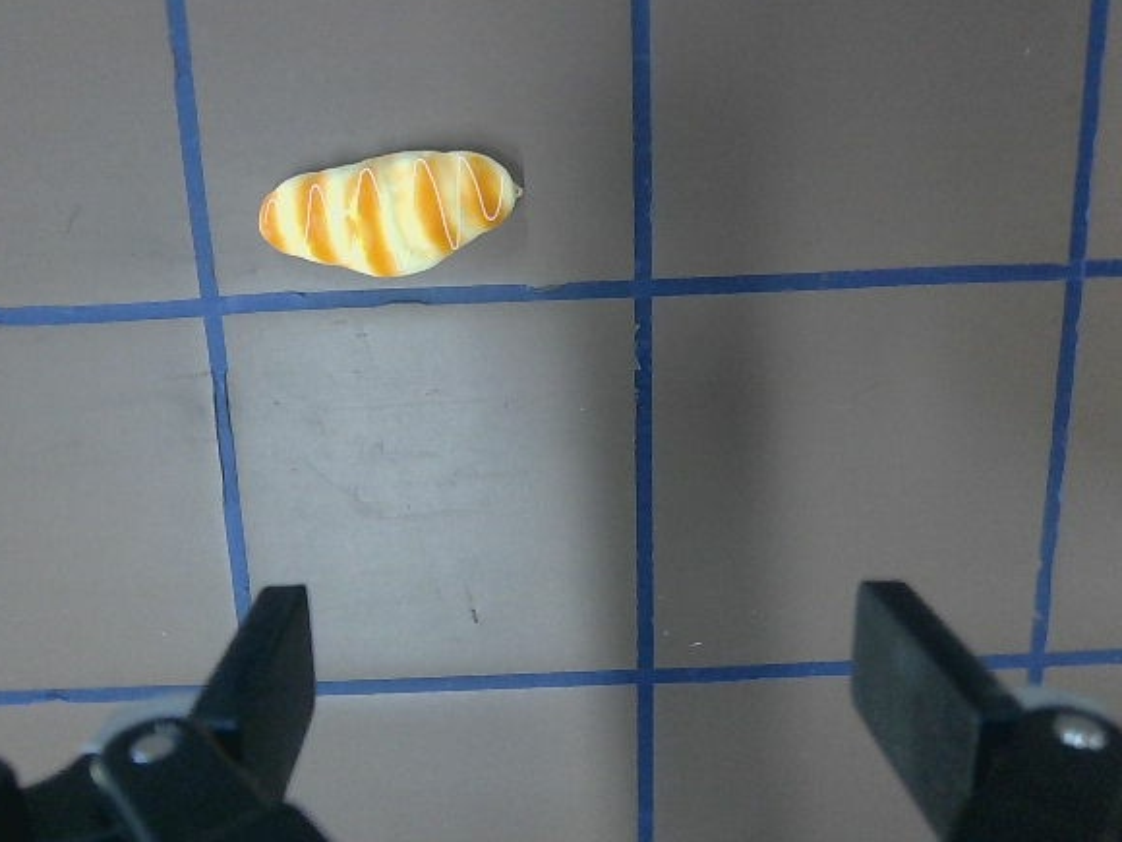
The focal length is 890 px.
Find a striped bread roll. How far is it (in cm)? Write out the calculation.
Pixel: (389, 213)
Edge pixels: (267, 241), (521, 190)
Size in pixels = sqrt((521 - 267)**2 + (241 - 190)**2) = 259 px
True size ~ 13.8 cm
Depth = focal length * true size / size in pixels = 890 * 13.8 / 259 = 47.4 cm
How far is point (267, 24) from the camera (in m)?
0.468
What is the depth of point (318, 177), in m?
0.470
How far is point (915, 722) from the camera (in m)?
0.123
